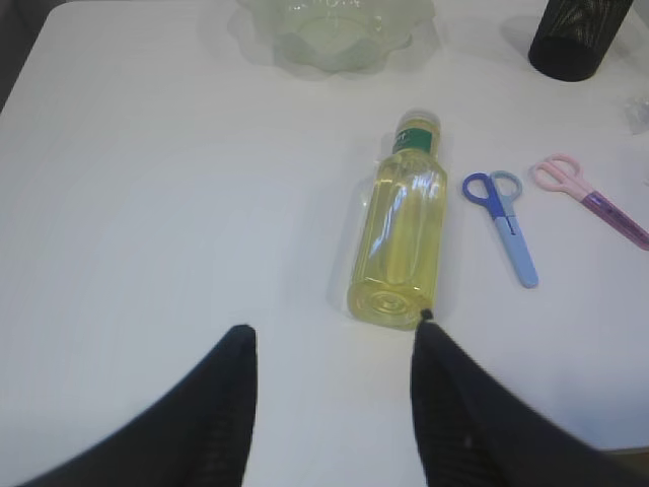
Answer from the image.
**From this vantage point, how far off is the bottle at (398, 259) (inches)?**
14.0

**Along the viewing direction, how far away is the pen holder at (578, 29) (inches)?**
20.8

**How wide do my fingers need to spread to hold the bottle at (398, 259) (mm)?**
57

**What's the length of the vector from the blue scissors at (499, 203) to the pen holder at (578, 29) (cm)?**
22.9

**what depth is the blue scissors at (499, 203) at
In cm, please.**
45.0

